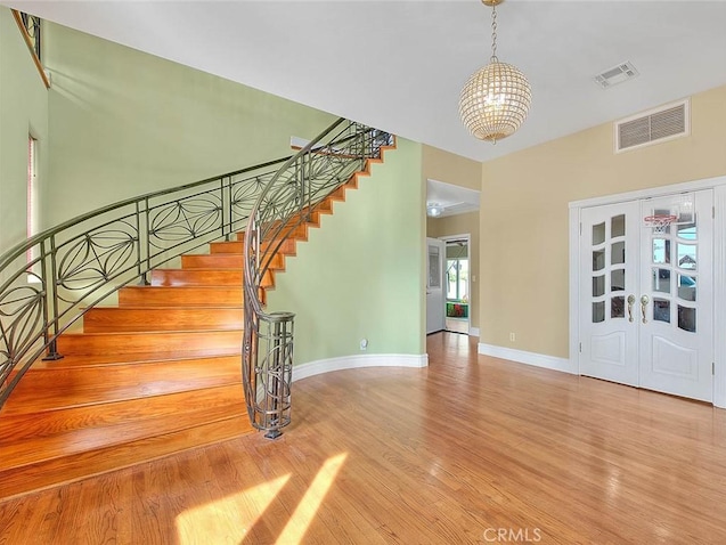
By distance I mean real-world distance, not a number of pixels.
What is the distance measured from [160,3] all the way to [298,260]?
2.51 meters

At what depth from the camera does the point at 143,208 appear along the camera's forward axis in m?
4.25

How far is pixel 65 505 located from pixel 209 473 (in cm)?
72

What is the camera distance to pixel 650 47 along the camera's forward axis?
2656 millimetres

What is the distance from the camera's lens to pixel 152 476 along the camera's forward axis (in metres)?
2.13

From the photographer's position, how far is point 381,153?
4.79m

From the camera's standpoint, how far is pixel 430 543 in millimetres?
1592

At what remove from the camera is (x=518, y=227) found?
498cm

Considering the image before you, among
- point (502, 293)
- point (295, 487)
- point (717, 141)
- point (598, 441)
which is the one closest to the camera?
point (295, 487)

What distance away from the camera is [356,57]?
2775mm

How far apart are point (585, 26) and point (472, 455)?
3.19m

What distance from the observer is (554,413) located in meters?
3.07

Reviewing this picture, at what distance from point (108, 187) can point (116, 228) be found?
0.50m

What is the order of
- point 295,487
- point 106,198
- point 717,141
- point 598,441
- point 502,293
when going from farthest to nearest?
point 502,293 → point 106,198 → point 717,141 → point 598,441 → point 295,487

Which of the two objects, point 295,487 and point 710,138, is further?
point 710,138

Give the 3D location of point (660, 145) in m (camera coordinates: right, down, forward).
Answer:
(3.24, -1.38, 3.62)

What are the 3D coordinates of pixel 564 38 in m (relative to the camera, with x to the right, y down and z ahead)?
(1.53, -1.78, 2.53)

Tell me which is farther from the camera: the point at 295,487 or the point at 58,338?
the point at 58,338

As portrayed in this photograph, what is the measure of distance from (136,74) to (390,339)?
4.77 m

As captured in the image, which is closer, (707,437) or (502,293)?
(707,437)

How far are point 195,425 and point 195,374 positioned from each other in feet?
1.26

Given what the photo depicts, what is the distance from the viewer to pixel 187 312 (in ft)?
10.3

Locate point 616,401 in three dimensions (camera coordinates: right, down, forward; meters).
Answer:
(2.55, 1.30, 3.35)
